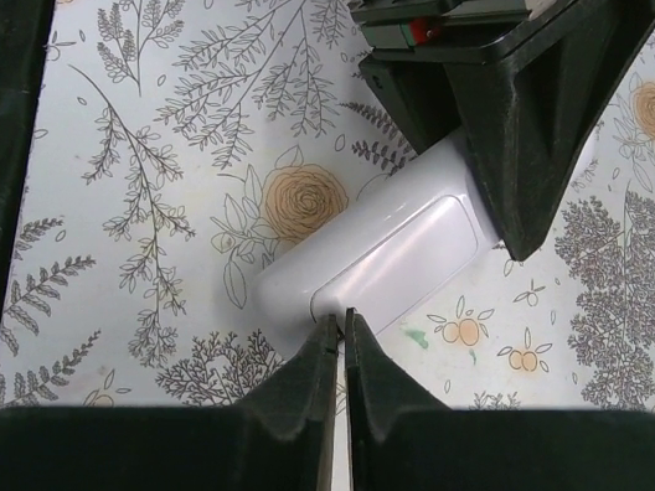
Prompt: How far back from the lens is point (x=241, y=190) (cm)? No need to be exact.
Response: I'd estimate 22 centimeters.

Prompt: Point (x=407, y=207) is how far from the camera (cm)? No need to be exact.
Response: Around 15 centimeters.

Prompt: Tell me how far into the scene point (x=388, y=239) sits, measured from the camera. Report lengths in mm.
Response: Its depth is about 152 millimeters.

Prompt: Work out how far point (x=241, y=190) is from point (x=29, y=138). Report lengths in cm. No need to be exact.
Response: Somewhere around 9 centimeters.

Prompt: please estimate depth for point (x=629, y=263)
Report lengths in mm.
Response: About 267 millimeters.

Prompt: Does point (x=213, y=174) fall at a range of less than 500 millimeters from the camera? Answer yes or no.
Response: Yes.

